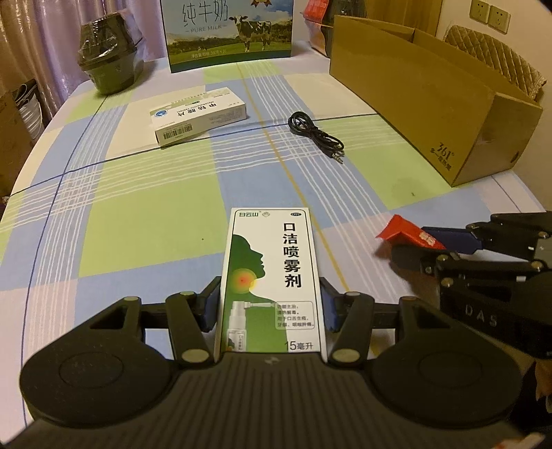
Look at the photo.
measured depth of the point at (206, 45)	43.7 cm
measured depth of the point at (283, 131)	31.1 cm
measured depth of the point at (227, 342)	11.2 cm
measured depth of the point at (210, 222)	22.1 cm
